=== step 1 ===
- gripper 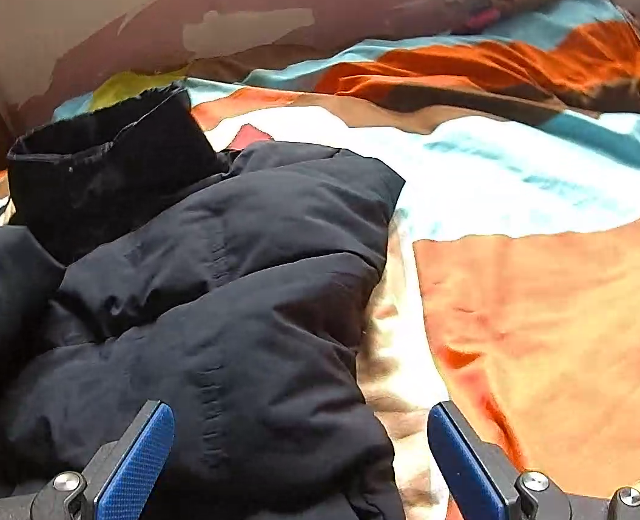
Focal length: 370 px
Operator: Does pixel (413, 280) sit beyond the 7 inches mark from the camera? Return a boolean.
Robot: True
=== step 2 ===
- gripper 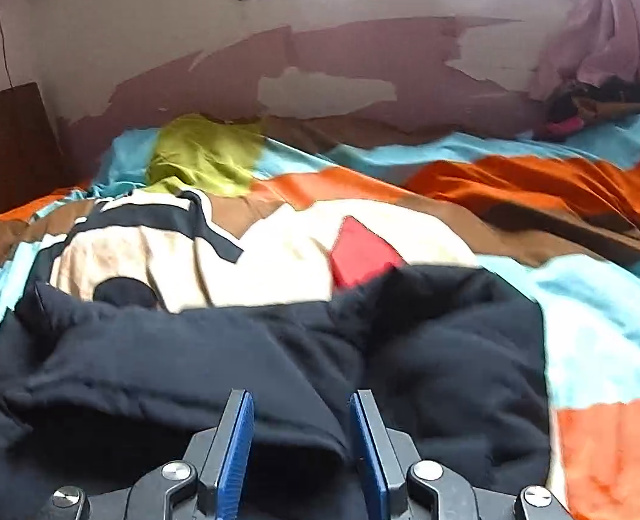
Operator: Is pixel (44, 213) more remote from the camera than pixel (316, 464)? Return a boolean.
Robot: True
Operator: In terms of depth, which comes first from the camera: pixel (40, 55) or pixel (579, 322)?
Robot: pixel (579, 322)
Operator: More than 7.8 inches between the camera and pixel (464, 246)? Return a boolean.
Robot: True
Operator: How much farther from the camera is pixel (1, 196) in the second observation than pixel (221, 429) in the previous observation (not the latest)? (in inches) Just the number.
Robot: 29.5
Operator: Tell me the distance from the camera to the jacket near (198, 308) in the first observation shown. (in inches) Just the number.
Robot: 6.5
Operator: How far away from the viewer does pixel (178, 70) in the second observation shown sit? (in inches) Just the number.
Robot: 37.9
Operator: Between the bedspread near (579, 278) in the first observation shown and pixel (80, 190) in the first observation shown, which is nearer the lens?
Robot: bedspread near (579, 278) in the first observation shown
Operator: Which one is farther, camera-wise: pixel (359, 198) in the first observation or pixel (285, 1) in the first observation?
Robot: pixel (285, 1) in the first observation
